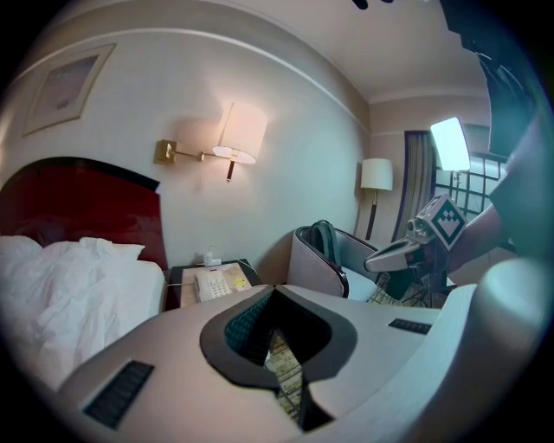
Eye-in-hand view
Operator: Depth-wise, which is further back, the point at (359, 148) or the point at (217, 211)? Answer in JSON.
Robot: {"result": "point at (359, 148)"}
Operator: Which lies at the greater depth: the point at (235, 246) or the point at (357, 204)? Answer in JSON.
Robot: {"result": "point at (357, 204)"}
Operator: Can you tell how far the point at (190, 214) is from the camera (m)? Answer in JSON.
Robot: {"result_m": 0.700}
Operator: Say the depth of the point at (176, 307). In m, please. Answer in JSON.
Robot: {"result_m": 0.419}
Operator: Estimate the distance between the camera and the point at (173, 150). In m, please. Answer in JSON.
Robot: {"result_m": 0.564}
